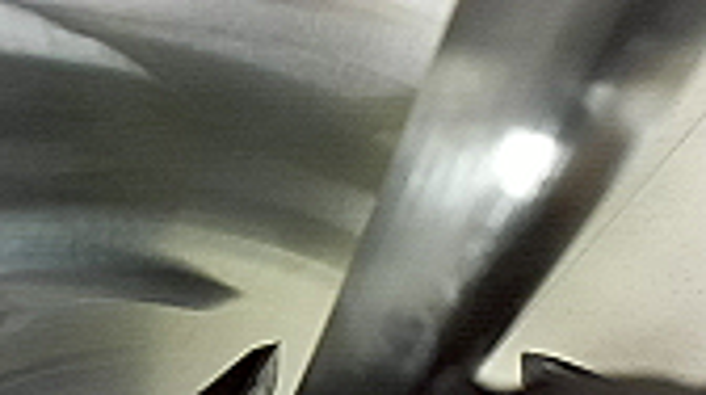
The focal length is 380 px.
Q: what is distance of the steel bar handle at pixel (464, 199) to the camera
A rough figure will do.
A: Close to 0.06 meters.
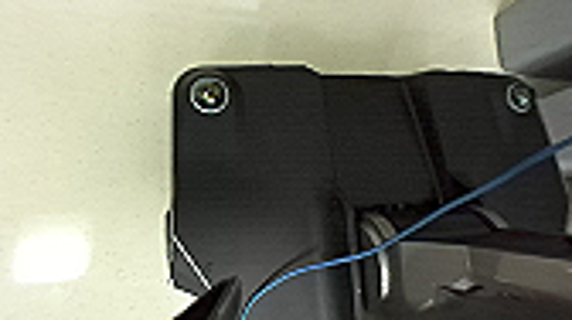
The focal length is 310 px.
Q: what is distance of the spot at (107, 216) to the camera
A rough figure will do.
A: Close to 0.66 meters.
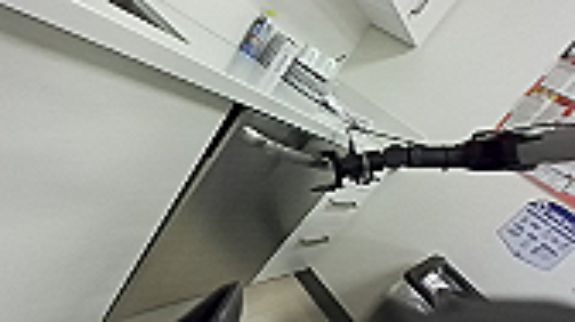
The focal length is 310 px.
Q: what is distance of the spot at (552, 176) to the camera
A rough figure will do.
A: Close to 1.21 meters.
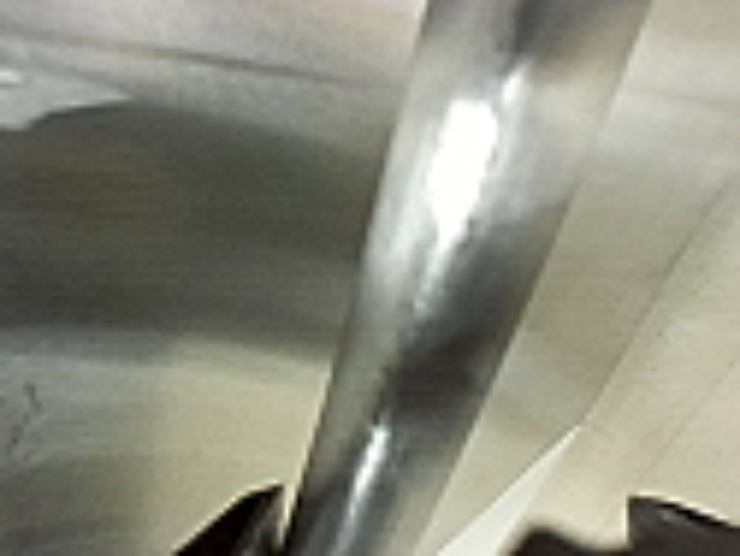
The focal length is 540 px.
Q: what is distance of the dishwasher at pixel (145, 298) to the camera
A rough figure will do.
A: Close to 0.16 meters.
